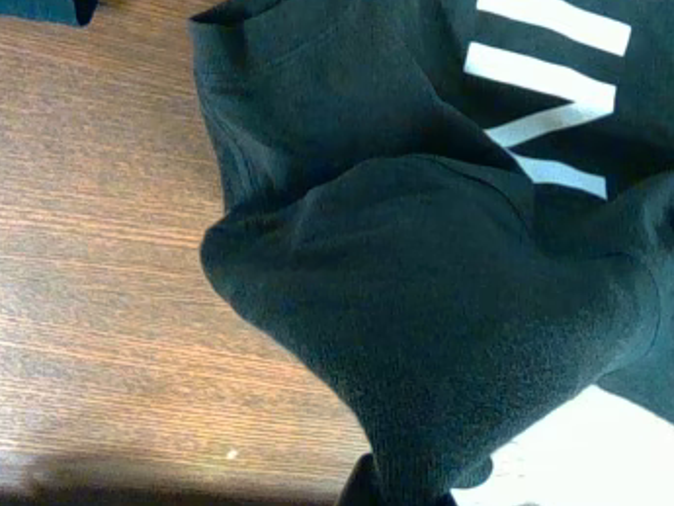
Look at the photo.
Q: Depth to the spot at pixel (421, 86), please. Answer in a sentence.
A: The depth of the spot at pixel (421, 86) is 11.1 inches.
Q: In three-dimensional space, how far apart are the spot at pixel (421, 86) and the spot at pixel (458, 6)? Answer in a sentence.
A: Measured point to point, the spot at pixel (421, 86) and the spot at pixel (458, 6) are 1.7 inches apart.
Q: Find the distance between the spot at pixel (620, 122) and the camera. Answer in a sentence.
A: The photo places the spot at pixel (620, 122) at a depth of 12.4 inches.
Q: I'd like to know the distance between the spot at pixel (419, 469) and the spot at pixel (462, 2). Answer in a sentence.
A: The Euclidean distance from the spot at pixel (419, 469) to the spot at pixel (462, 2) measures 10.0 inches.
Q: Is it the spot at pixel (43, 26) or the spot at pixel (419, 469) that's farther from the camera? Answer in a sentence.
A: In this photo, of the spot at pixel (43, 26) and the spot at pixel (419, 469), the more distant one is the spot at pixel (43, 26).
